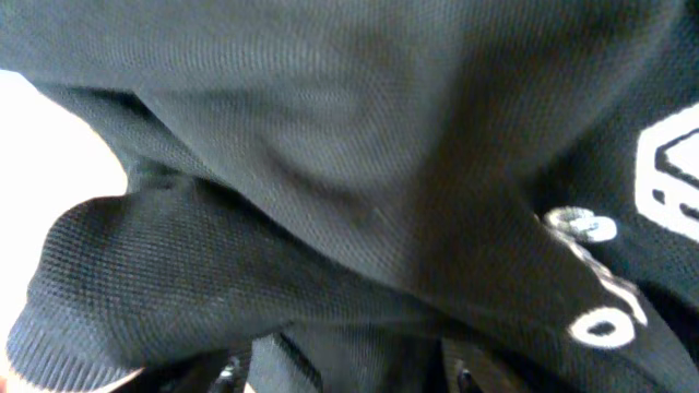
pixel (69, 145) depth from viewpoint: 113 millimeters
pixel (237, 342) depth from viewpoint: 71 millimeters
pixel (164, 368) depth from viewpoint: 60 millimeters
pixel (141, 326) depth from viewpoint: 60 millimeters
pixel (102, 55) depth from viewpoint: 69 millimeters
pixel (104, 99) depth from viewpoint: 80 millimeters
